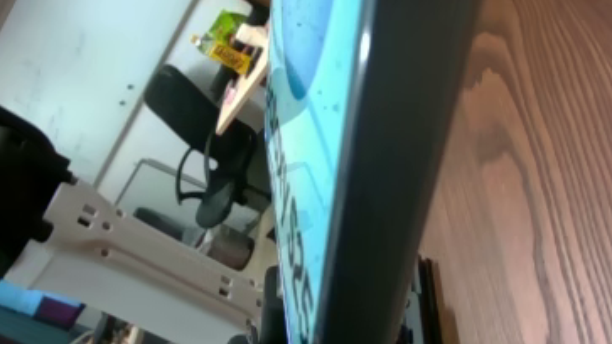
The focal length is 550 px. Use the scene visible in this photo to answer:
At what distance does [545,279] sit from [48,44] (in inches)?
107.62

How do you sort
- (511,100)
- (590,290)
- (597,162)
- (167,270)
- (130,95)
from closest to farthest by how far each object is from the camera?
1. (167,270)
2. (590,290)
3. (597,162)
4. (511,100)
5. (130,95)

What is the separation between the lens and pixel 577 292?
404mm

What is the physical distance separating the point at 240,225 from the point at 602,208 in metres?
2.838

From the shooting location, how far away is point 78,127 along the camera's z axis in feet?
9.730

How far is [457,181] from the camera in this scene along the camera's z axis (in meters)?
0.579

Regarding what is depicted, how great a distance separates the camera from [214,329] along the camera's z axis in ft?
1.202

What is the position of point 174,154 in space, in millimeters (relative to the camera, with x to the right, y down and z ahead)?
(-759, -102, 3109)

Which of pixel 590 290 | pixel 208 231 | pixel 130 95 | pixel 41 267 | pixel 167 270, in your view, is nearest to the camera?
pixel 41 267

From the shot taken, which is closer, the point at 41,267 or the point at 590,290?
the point at 41,267

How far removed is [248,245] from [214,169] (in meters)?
0.616

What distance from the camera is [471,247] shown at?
1.703 feet

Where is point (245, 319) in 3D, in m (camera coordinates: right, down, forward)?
(-0.042, 0.101, 0.374)

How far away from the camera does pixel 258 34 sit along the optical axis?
2146 mm

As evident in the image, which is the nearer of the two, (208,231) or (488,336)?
(488,336)

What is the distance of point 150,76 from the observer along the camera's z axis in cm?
274.3

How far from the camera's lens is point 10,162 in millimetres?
311

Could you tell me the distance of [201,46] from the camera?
231.1cm

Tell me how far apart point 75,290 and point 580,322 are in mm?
341

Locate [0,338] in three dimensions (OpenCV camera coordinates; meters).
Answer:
(-1.081, 0.588, 1.880)

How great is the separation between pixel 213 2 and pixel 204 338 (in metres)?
2.345

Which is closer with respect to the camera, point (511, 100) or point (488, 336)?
point (488, 336)

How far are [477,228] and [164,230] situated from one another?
3.047 m
